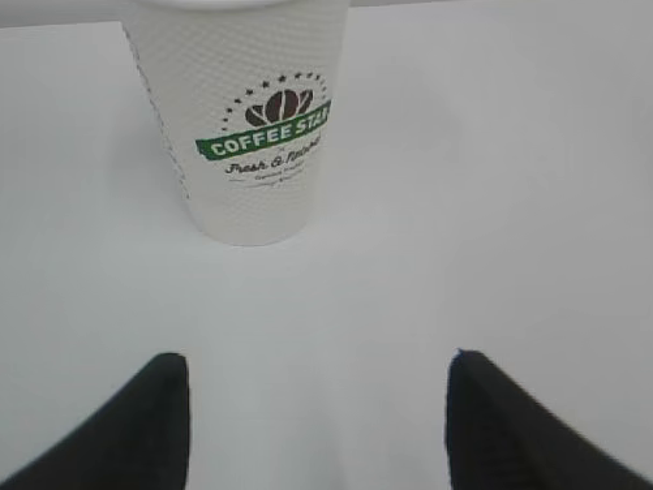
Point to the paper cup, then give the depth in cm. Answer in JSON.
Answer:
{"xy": [241, 84], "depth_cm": 20.5}

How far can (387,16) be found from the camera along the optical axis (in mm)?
425

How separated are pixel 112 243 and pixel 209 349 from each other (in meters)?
0.073

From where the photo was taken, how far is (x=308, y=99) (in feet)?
0.737

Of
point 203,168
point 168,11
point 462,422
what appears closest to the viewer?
point 462,422

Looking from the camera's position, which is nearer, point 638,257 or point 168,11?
point 168,11

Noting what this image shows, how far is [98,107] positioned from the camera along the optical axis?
343mm

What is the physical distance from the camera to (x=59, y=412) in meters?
0.217

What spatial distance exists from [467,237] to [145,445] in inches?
8.32

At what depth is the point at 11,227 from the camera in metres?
0.277

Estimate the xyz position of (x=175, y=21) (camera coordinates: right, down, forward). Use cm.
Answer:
(-4.4, -6.6, 18.6)

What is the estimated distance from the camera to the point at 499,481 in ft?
0.302

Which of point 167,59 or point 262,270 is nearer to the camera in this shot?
point 167,59

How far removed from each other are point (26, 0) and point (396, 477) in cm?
38.4

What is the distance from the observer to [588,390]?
0.230 meters

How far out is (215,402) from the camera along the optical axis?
0.221m

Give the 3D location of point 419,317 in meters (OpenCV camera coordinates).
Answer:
(0.036, 0.028, 0.250)

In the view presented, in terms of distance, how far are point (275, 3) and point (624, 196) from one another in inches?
7.85
